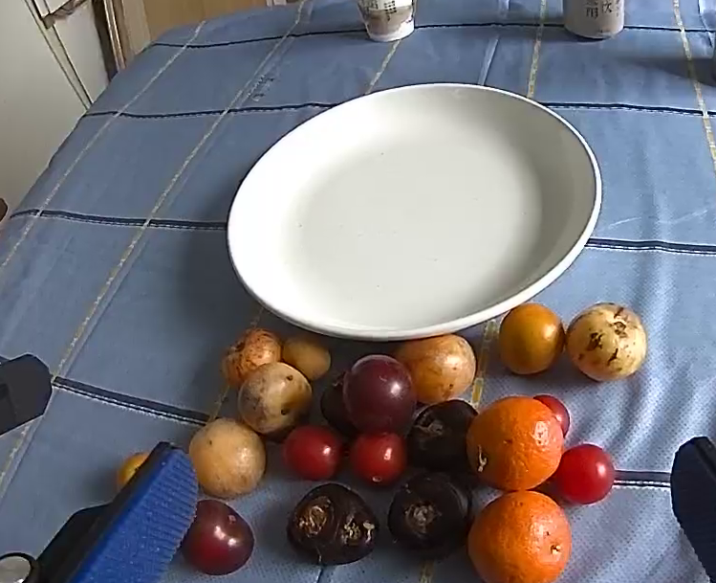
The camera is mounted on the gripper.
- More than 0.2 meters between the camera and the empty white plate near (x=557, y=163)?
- yes
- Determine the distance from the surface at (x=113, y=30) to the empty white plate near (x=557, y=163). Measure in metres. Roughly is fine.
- 1.55 meters
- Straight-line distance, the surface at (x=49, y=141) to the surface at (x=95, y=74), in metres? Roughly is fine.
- 0.27 meters
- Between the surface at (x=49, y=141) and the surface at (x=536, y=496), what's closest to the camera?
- the surface at (x=536, y=496)
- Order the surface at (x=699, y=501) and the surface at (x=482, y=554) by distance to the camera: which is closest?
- the surface at (x=699, y=501)
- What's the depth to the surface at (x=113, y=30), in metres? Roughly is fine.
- 1.49 meters
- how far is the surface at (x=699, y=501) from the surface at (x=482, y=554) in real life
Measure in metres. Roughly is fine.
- 0.16 meters
